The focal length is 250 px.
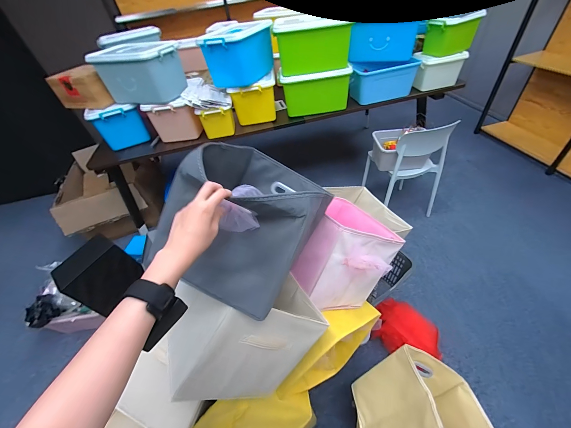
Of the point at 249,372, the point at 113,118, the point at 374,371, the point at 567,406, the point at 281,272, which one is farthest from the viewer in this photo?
the point at 113,118

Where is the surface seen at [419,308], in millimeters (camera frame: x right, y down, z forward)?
(739, 522, 1364)

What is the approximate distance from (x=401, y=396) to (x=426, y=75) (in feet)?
5.333

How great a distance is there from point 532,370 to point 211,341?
1453 millimetres

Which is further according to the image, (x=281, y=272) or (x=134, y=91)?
(x=134, y=91)

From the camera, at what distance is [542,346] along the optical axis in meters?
1.182

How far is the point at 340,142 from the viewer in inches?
106.60

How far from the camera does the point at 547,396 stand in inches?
40.81

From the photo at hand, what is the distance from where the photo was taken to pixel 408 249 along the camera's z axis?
5.463 ft

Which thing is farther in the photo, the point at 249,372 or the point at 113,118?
the point at 113,118

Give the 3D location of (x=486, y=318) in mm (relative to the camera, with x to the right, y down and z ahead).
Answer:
(1045, 542, 1289)

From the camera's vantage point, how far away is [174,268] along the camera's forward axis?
0.315 meters

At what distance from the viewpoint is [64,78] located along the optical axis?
4.380ft

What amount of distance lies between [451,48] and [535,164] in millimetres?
1390

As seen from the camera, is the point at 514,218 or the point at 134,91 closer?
the point at 134,91

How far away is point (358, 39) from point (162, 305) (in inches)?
65.40

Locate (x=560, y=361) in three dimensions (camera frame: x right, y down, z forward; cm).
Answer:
(123.6, 66.3, 111.6)

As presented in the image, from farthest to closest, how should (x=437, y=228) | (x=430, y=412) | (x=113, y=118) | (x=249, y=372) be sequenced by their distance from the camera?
(x=437, y=228) → (x=113, y=118) → (x=430, y=412) → (x=249, y=372)

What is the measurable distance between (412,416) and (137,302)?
81.2cm

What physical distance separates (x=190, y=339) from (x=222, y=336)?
10.6 centimetres

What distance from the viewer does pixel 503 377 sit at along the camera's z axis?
1.098 meters

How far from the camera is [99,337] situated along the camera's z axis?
25.3cm

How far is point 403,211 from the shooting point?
5.955 feet
